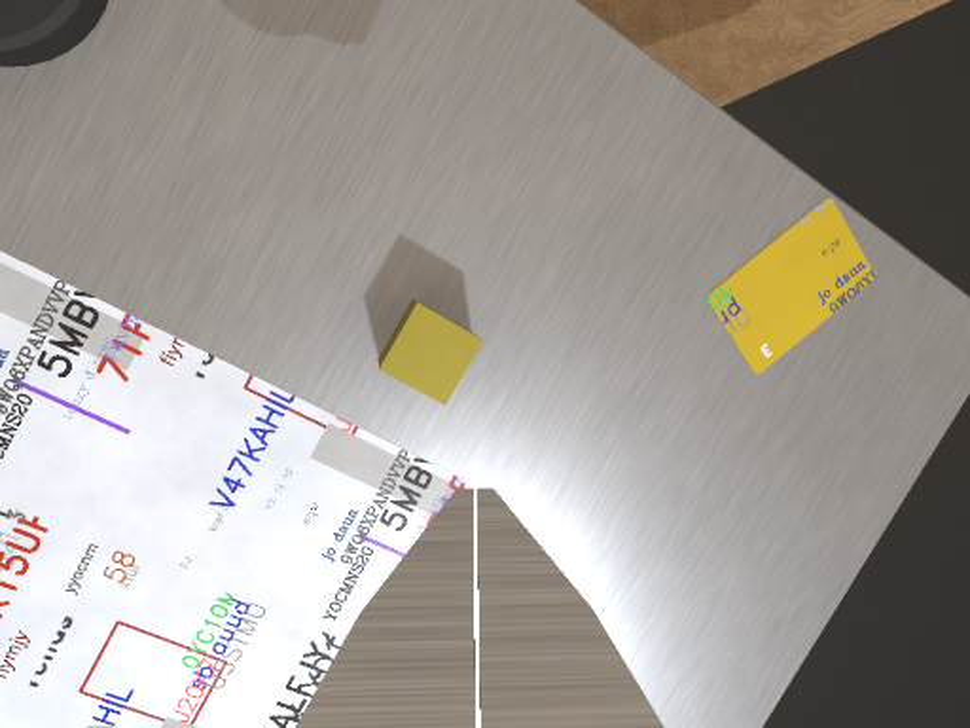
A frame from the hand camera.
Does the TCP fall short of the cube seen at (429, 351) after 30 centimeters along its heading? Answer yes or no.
No
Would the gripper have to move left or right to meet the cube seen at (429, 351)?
Left
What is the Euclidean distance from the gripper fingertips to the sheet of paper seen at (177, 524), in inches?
8.1 inches
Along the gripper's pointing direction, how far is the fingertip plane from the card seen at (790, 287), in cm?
18.5 centimeters
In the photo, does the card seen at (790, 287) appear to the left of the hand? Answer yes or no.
No
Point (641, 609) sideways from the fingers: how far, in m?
0.092 meters to the right
